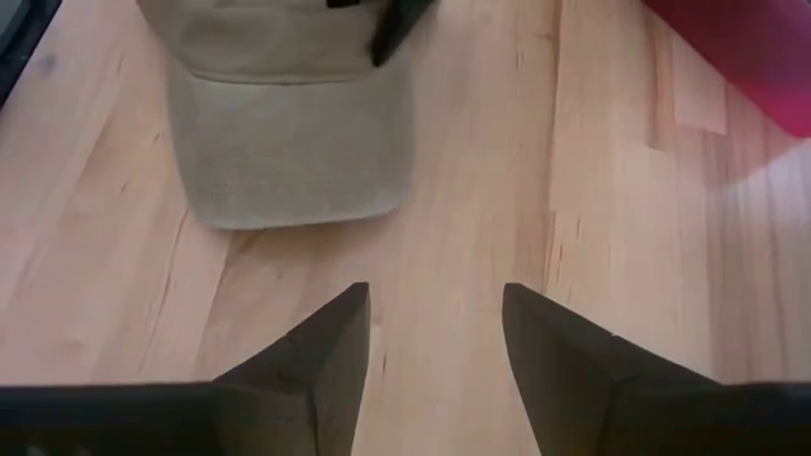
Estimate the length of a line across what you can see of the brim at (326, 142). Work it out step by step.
True span ~ 13.6 cm
Edge pixels: (175, 146), (411, 140)
Span in the image = sqrt((411 - 175)**2 + (146 - 140)**2) = 236 px
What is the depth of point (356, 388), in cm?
8.7
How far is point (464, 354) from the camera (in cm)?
23.0
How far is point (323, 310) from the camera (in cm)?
8.6
